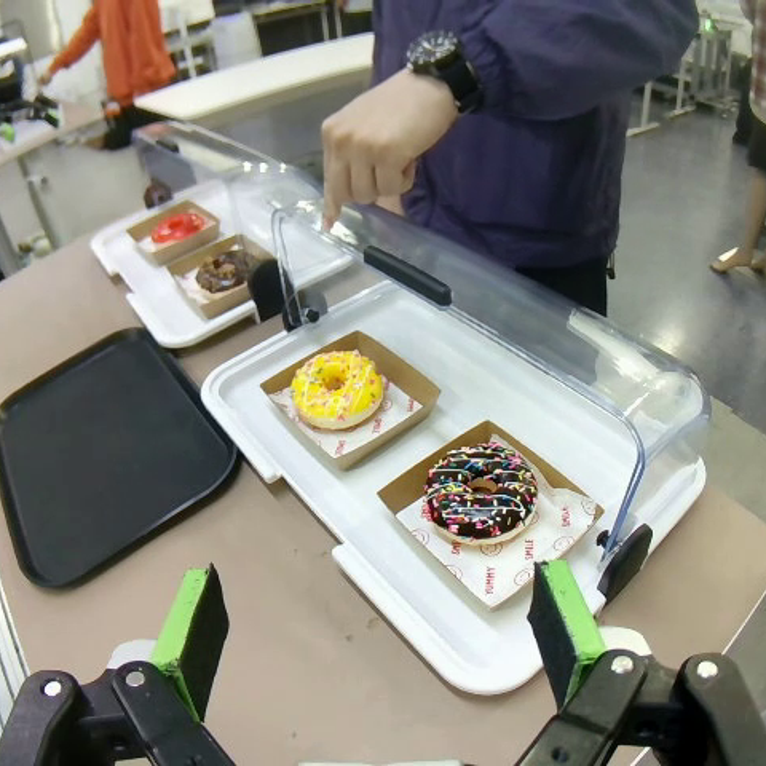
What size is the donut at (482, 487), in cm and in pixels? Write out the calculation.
Physical size: about 9.1 cm
Edges: (425, 493), (536, 493)
Size in the image = 536 - 425 = 111 px
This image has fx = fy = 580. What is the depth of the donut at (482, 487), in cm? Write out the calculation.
Distance from the camera = focal length * physical size / size in the image = 580 * 9.1 / 111 = 47.5 cm
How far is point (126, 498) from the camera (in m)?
0.524
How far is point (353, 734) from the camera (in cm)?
36.0
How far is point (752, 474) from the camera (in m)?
1.502
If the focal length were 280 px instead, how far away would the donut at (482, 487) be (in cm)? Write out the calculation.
Distance from the camera = focal length * physical size / size in the image = 280 * 9.1 / 111 = 23.0 cm
